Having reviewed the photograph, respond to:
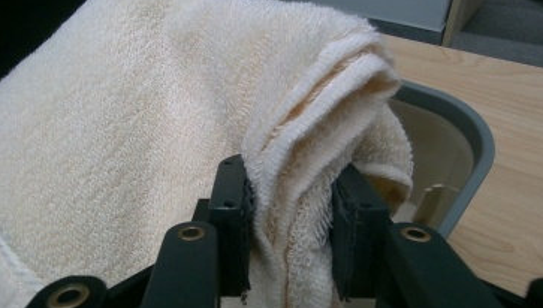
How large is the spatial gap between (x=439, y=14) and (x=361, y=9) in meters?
0.28

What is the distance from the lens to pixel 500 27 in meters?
1.30

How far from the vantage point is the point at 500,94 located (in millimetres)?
283

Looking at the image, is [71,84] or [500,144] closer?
[71,84]

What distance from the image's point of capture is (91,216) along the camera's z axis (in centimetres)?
10.5

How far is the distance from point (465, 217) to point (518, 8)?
61.63 inches

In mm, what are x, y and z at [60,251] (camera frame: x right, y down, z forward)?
(-68, 32, 101)

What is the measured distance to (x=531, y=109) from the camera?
268mm

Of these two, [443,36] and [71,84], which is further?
[443,36]

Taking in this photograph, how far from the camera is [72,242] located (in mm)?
102

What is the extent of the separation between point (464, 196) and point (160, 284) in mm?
120

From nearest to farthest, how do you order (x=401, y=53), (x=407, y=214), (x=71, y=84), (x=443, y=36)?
(x=71, y=84)
(x=407, y=214)
(x=401, y=53)
(x=443, y=36)

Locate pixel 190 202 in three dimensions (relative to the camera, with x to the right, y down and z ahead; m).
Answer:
(-0.026, 0.016, 0.104)

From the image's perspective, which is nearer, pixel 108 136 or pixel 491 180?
pixel 108 136

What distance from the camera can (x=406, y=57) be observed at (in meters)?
0.34

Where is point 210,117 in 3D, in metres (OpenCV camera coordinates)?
(-0.020, -0.012, 0.106)

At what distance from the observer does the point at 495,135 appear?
0.26m

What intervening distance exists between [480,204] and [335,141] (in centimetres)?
18.6

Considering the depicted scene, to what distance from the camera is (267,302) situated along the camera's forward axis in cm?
8.4

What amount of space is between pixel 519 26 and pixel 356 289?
1600mm

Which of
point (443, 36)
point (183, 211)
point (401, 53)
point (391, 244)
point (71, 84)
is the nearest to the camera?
point (391, 244)

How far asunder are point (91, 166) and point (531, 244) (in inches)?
9.46

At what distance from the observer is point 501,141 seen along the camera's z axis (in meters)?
0.25
